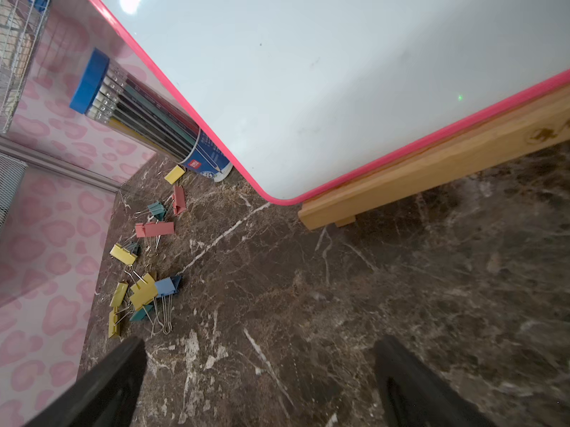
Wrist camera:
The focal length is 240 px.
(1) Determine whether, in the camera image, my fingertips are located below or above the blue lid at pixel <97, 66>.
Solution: Below.
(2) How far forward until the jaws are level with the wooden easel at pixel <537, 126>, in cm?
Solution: 6.1 centimeters.
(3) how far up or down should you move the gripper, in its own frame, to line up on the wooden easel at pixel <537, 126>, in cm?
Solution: Up by 7.2 centimeters.
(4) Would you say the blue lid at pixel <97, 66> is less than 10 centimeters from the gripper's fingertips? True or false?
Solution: False.
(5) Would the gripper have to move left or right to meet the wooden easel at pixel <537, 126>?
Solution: Right.
